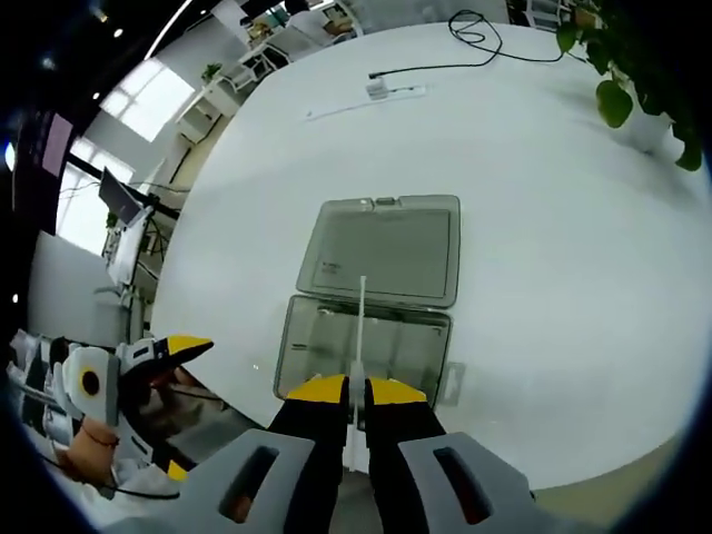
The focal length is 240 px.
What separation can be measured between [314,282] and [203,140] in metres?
5.024

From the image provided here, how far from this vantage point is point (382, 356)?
0.761 ft

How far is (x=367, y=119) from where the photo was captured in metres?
0.356

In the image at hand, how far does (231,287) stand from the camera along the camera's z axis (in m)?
0.365

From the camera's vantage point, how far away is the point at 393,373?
0.221 metres

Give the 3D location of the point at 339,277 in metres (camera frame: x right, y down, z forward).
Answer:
(-0.018, 0.006, 0.248)

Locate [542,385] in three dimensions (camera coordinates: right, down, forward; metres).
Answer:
(0.181, 0.111, 0.155)

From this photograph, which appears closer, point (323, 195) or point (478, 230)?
point (478, 230)

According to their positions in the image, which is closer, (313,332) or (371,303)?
(371,303)

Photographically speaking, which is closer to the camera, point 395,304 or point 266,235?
point 395,304

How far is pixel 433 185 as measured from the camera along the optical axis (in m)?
0.267

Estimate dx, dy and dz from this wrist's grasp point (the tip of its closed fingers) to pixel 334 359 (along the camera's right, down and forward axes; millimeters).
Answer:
(-30, 38, 126)

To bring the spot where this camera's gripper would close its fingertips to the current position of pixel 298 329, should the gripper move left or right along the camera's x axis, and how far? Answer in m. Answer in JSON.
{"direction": "left", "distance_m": 0.069}

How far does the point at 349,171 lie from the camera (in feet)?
1.081

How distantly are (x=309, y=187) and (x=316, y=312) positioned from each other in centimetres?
20.1

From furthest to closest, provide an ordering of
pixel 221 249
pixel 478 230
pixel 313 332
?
pixel 221 249 → pixel 313 332 → pixel 478 230

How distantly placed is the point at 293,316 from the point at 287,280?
86mm

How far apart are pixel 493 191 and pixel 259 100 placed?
0.867 meters

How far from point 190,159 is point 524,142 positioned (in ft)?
16.296

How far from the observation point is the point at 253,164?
0.469 m

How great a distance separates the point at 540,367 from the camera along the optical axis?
162 millimetres

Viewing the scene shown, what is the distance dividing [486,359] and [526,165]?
24.2 centimetres

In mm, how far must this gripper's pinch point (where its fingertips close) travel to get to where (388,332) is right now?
115

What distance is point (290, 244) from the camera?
333mm

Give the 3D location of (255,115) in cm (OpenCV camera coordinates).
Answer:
(-33.9, -52.2, 60.2)

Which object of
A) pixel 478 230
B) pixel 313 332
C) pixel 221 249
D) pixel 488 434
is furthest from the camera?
pixel 221 249

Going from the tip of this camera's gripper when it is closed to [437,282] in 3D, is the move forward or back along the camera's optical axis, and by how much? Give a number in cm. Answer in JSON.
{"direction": "forward", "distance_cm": 8.1}
